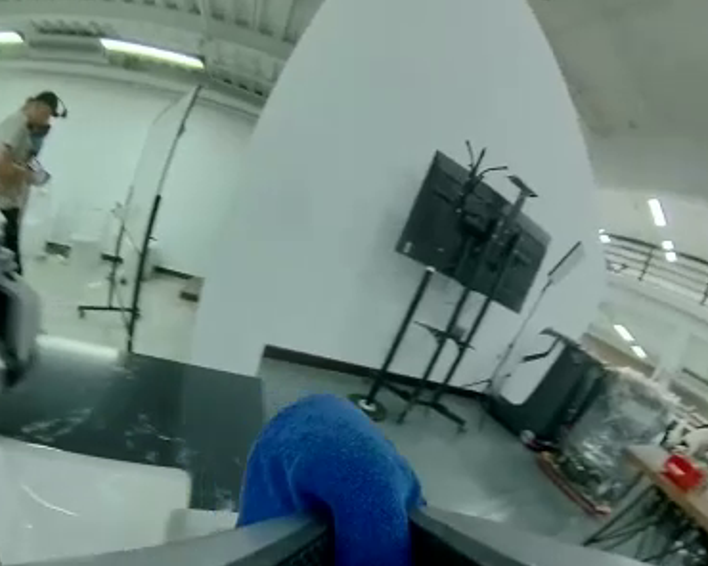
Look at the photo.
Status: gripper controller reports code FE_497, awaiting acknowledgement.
Operator: How far from the point at x=416, y=358 is the point at x=500, y=176? Report lengths in centimetres.
Robot: Approx. 157 centimeters.
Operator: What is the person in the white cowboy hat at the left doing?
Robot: The person at the left is wearing a dark cap, not a white cowboy hat, and is standing holding something in their hands.
Operator: Which object lies further away from the lens, the blue terry cloth @ x=339, y=522 or the point at x=203, y=209?
Robot: The point at x=203, y=209.
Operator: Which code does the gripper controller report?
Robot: The gripper controller reports code FE_497.
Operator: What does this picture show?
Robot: A gripper holds a cloth in a bright workshop-like room, with a screen on a wheeled stand, a whiteboard-like panel and a person in the background.
Operator: What distance separates the blue terry cloth @ x=339, y=522 from the point at x=431, y=394? Report lengths in centimetres.
Robot: Approx. 245 centimeters.
Operator: What depth does the camera see the point at x=190, y=268 at? Report lengths in centimetres.
Robot: Approx. 411 centimeters.
